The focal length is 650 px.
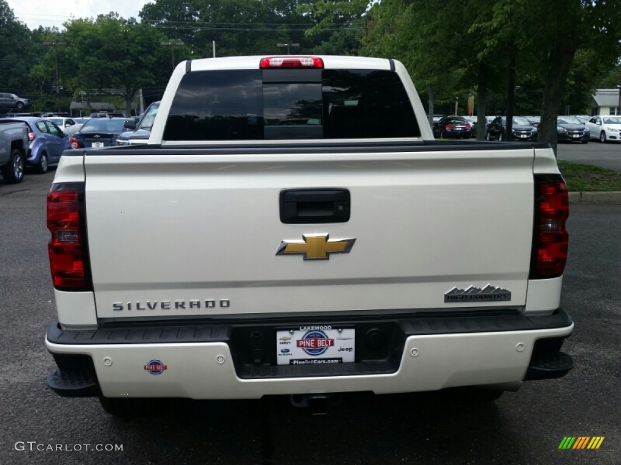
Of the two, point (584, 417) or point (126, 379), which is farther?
point (584, 417)

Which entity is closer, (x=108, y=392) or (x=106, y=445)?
(x=108, y=392)

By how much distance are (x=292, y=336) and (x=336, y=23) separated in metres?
72.6

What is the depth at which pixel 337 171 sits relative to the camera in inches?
112

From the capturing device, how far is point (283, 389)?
2.88 meters

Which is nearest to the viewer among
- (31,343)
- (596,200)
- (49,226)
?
(49,226)

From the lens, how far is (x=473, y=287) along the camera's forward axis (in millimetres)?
2965

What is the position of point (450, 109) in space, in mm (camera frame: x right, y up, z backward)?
(14922, 13053, -68562)

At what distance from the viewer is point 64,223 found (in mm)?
2789

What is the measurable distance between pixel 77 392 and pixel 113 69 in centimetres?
6620

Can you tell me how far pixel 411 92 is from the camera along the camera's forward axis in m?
4.77

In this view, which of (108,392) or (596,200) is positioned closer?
(108,392)

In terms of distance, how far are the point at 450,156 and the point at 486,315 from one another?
0.77 metres

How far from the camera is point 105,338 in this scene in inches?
110

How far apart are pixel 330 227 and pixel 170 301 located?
2.56ft

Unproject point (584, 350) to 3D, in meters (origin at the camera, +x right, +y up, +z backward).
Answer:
(2.08, -0.89, -4.89)

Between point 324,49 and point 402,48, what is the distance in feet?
167

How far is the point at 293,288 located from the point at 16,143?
14.7 meters

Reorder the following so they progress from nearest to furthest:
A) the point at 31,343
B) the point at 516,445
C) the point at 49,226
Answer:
1. the point at 49,226
2. the point at 516,445
3. the point at 31,343

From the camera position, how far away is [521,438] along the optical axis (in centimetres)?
357

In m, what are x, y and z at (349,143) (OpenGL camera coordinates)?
(0.27, 0.61, -4.40)

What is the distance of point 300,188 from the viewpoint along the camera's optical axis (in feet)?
9.21

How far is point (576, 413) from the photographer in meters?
3.88
